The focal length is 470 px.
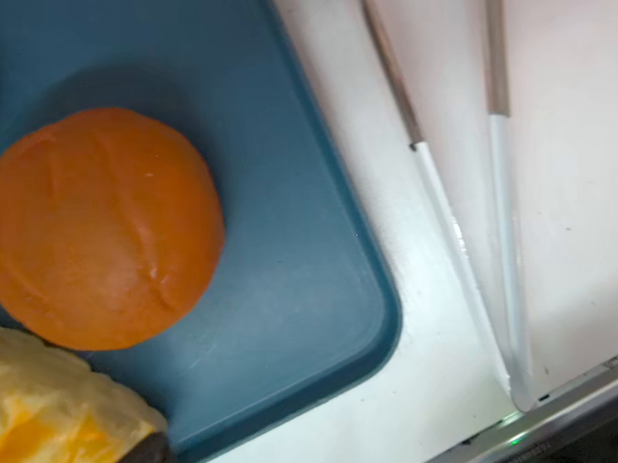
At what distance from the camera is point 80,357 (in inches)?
10.39

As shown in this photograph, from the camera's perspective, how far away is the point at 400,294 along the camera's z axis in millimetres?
251

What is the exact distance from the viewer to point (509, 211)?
23.4 cm

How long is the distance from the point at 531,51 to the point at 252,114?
0.141 metres

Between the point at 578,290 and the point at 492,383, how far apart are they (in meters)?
0.071

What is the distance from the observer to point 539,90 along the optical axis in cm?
21.6

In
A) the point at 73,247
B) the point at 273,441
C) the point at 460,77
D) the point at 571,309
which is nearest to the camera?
the point at 73,247

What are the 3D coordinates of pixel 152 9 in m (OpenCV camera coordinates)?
(-0.069, -0.095, 0.224)

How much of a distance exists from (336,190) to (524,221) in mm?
102

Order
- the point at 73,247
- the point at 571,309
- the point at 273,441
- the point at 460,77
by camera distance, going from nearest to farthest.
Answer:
the point at 73,247 → the point at 460,77 → the point at 571,309 → the point at 273,441

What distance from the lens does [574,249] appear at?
23.6 centimetres

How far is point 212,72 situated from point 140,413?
0.158 metres

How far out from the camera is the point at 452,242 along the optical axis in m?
0.240

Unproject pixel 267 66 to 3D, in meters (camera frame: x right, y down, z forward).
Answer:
(-0.018, -0.074, 0.225)

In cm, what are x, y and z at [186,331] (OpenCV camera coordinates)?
(-5.9, 4.6, 25.9)

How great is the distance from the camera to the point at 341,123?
0.758ft

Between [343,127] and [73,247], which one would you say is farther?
[343,127]

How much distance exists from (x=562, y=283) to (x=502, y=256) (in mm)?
39

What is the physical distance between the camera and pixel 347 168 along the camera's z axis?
236 millimetres

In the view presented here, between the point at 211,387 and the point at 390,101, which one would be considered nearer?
the point at 390,101

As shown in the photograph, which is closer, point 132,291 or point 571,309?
point 132,291

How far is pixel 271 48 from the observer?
223 millimetres

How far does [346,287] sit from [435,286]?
49mm
